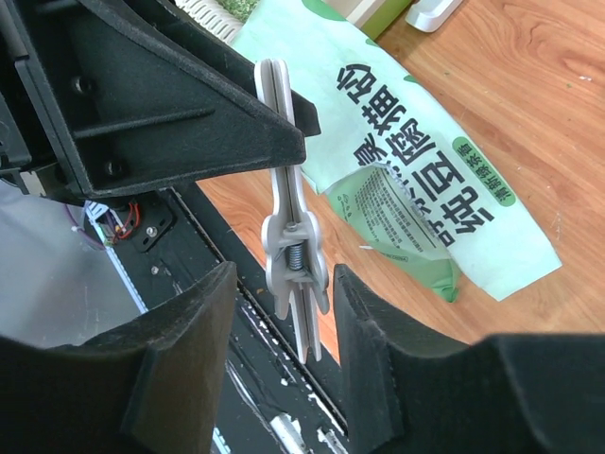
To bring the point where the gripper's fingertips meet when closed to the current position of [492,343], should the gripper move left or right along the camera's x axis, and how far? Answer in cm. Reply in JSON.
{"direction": "right", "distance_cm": 2.4}

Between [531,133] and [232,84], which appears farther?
[531,133]

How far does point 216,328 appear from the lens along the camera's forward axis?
0.345ft

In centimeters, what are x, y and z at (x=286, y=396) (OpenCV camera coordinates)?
(-1.4, 18.0, 38.3)

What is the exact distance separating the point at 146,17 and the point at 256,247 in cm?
30.5

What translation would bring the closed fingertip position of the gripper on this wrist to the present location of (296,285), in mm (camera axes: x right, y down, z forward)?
(5, 6, 8)

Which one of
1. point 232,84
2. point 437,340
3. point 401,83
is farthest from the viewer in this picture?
point 401,83

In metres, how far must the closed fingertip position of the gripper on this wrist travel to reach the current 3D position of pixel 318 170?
0.16

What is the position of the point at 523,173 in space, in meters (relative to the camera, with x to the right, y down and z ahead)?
(0.206, -0.047, 0.336)

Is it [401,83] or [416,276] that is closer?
[401,83]

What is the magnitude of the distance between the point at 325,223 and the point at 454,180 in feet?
0.56

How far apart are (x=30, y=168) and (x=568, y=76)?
16.45 inches

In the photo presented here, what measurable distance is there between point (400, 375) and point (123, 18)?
125mm

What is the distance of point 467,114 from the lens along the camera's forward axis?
36.4 centimetres

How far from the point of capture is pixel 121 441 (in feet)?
0.19

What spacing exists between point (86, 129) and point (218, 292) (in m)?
0.07

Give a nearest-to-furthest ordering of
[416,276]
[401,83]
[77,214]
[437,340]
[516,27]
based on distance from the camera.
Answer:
[437,340]
[401,83]
[416,276]
[516,27]
[77,214]

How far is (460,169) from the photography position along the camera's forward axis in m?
0.25

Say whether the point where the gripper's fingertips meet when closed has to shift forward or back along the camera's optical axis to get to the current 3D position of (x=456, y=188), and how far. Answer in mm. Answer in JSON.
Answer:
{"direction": "forward", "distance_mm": 104}

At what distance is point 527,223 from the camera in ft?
0.77

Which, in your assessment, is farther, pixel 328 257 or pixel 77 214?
pixel 77 214

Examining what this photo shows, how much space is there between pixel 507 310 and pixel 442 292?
56 mm

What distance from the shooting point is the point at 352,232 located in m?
0.39

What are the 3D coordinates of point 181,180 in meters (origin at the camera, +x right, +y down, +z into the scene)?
(-0.044, -0.017, 0.137)

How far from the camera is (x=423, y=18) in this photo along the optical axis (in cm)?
37.0

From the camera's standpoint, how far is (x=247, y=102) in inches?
4.88

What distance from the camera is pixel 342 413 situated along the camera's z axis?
1.225 feet
